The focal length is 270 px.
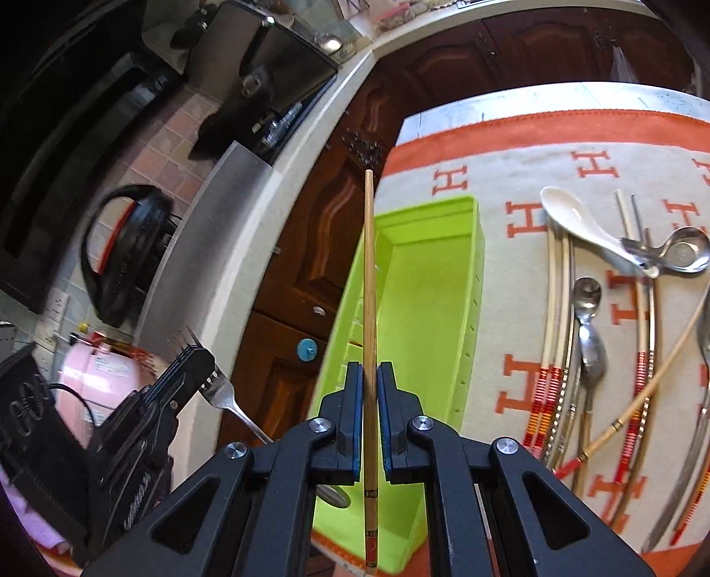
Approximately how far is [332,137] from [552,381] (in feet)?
1.757

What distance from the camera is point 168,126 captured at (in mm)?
600

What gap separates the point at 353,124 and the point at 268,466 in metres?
0.641

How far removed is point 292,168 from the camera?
1.253ft

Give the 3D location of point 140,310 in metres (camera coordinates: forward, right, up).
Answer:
(0.364, -0.406, -0.010)

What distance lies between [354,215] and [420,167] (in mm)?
217

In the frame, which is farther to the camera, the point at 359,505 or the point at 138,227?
the point at 138,227

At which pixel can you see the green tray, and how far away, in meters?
(435, 284), 0.250 meters

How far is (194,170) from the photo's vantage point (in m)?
0.714

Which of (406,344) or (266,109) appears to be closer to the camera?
(406,344)

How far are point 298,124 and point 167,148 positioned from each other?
1.837 feet

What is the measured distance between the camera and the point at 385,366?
11.6 centimetres

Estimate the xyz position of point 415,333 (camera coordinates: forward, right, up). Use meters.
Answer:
(0.244, 0.044, -0.026)

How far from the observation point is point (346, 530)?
187 mm

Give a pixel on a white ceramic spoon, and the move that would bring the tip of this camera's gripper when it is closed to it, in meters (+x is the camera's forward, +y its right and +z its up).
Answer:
(577,222), offset (0.046, 0.180, 0.107)

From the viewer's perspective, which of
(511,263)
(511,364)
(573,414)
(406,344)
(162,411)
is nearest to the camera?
(162,411)

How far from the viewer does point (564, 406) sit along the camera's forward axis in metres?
0.143

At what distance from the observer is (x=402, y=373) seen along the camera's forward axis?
0.236 meters

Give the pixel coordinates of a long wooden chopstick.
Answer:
[369,275]

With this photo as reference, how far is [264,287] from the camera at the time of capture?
1.223 feet
